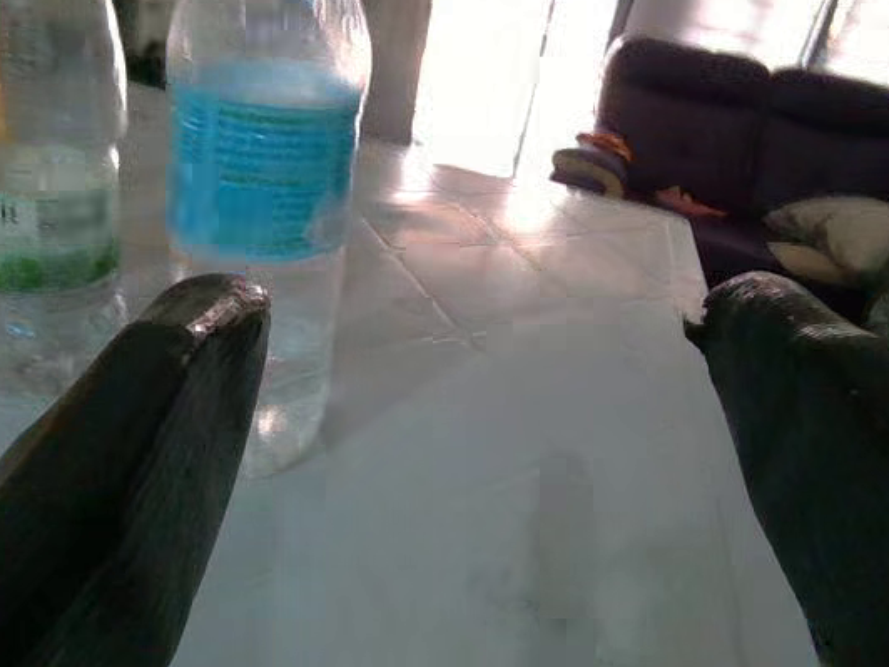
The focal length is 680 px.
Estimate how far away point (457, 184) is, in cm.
67.8
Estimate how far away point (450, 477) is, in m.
0.263
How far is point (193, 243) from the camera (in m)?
0.198
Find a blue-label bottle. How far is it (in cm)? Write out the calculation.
Pixel: (268, 171)
Edge pixels: (167, 173), (351, 173)
Span in pixels = 351 - 167 = 184 px
Actual span ≈ 5.3 cm
Depth = focal length · actual span / span in pixels = 680 · 5.3 / 184 = 19.6 cm
